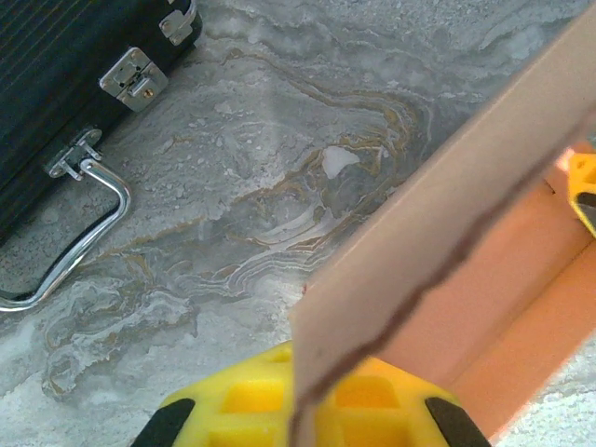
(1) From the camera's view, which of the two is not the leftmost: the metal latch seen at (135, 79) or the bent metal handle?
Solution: the metal latch
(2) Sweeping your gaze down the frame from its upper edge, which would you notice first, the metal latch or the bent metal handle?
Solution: the metal latch
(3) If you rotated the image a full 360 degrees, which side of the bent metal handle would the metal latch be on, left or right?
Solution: right
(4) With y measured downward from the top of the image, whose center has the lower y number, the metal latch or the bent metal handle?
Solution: the metal latch
